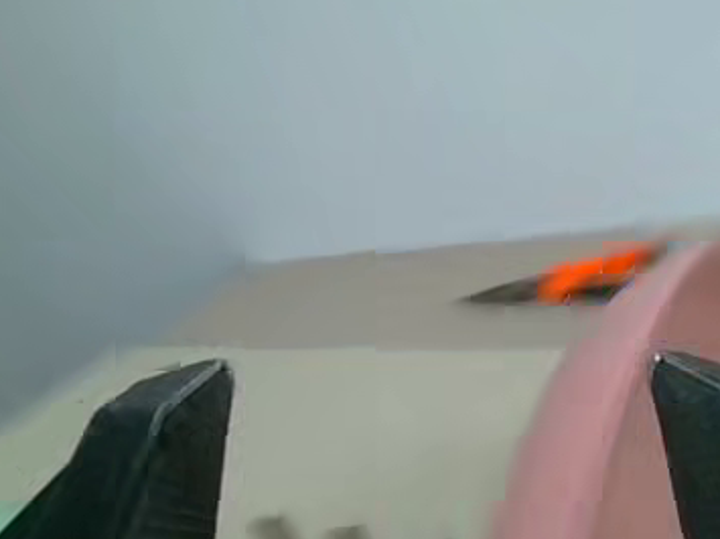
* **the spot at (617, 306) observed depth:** 4.6 in
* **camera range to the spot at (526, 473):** 4.0 in
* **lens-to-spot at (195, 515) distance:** 3.2 in
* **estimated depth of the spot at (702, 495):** 3.4 in
